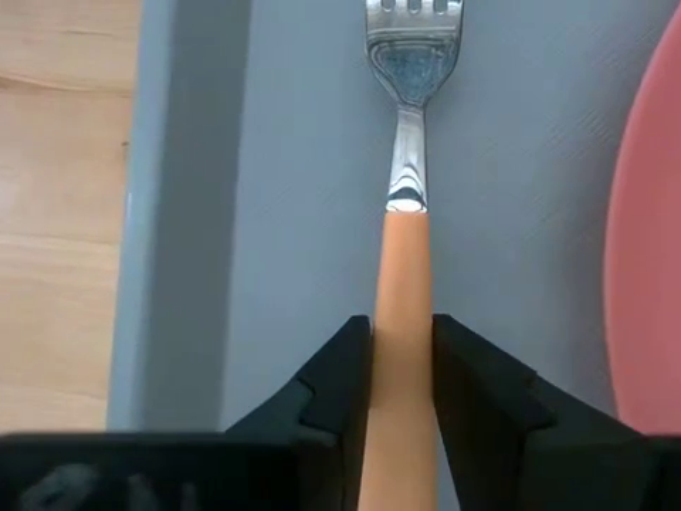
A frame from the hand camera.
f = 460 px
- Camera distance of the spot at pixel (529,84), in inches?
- Roughly 5.1 inches
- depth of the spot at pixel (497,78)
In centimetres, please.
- Roughly 13.1 centimetres
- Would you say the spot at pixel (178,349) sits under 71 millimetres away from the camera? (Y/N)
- N
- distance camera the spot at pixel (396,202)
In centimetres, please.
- Roughly 10.7 centimetres
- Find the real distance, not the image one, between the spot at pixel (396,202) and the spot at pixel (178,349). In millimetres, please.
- Roughly 67 millimetres
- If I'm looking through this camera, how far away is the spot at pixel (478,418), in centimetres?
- Roughly 7.3 centimetres
